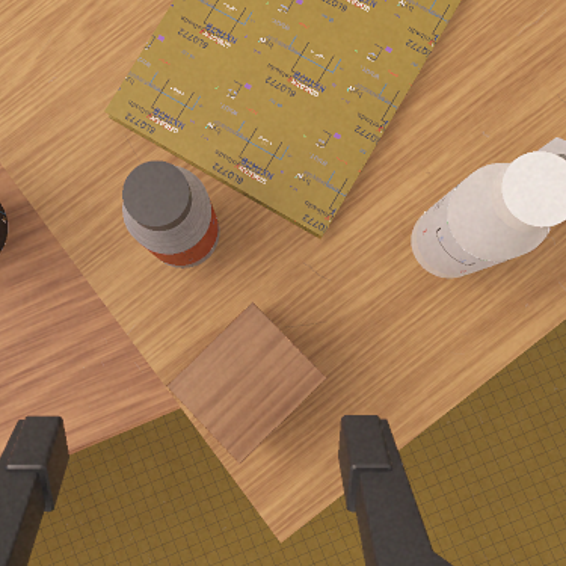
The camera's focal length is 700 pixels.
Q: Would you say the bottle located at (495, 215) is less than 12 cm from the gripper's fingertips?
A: no
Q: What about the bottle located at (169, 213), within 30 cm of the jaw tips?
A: yes
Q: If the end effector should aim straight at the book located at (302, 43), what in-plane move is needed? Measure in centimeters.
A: right: 4.5 cm, then up: 2.7 cm
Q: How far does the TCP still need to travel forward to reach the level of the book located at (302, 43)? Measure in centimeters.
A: 30.6 cm
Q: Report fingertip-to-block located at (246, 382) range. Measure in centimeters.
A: 17.0 cm
